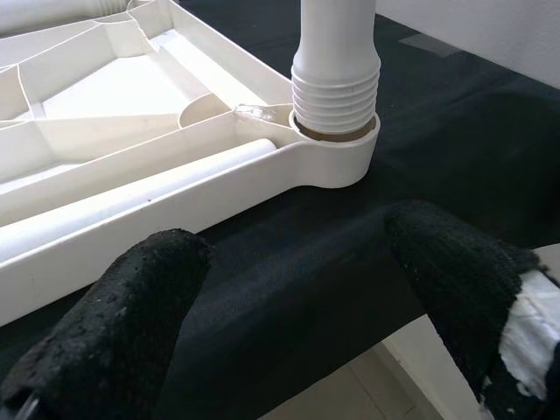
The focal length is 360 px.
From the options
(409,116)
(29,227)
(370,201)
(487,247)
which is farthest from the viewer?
(409,116)

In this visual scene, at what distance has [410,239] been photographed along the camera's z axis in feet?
0.289

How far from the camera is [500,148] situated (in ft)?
0.827

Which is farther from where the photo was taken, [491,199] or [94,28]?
[94,28]

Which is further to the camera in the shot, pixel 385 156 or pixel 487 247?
pixel 385 156

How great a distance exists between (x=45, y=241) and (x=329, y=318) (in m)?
0.146

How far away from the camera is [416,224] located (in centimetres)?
8.6

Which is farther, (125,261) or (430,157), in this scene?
(430,157)

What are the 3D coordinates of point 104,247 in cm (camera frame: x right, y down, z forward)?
(-8.5, 1.7, 17.0)

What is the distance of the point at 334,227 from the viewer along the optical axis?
0.666ft

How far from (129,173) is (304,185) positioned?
0.348 ft

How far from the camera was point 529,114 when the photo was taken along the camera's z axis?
28.0 centimetres

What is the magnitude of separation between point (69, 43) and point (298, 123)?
0.812 feet

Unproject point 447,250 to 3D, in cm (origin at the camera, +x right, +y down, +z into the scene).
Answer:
(3.4, 0.8, 7.5)

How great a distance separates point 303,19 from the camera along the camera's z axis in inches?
7.09

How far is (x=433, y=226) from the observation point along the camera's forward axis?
3.21 inches

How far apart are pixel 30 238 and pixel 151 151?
7.8 cm

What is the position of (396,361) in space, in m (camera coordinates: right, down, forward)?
(0.245, 0.327, 0.777)

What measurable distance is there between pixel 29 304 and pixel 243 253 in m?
0.104

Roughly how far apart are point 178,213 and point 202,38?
24.5 cm

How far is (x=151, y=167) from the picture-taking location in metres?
0.219

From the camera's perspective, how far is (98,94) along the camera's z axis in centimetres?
32.5

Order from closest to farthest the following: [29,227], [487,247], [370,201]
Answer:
[487,247], [29,227], [370,201]
